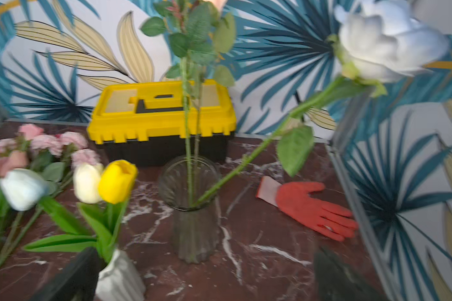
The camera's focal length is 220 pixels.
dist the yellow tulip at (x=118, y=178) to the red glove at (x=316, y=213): 0.484 m
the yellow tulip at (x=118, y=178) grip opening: 0.034 m
